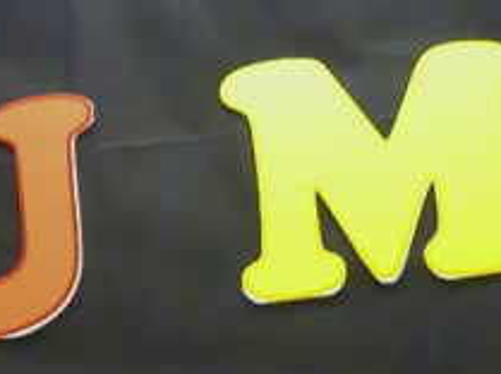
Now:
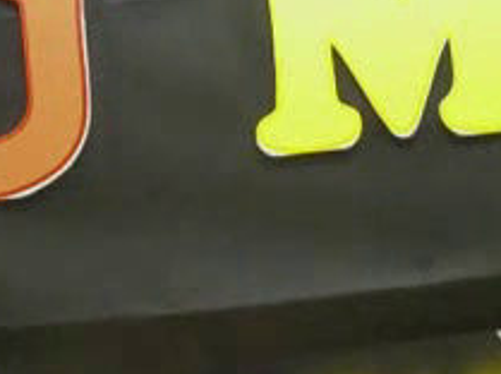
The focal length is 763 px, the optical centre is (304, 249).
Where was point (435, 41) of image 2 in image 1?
[419, 184]
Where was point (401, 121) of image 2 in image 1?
[385, 266]
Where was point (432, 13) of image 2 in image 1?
[416, 155]
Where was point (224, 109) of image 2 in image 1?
[211, 255]
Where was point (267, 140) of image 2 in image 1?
[252, 287]
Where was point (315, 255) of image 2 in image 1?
out of view
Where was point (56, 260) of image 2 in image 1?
out of view
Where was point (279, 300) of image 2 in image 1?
out of view
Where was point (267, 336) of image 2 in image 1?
out of view
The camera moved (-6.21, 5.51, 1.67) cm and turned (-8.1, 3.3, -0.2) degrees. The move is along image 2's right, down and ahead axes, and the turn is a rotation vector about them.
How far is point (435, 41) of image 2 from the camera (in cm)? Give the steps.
Match in image 1: (419, 184)
Lens distortion: too large to triangulate
Estimated depth ≈ 78.9 cm
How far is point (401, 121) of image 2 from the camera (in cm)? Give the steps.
Match in image 1: (385, 266)
Lens distortion: too large to triangulate
Estimated depth ≈ 78.9 cm
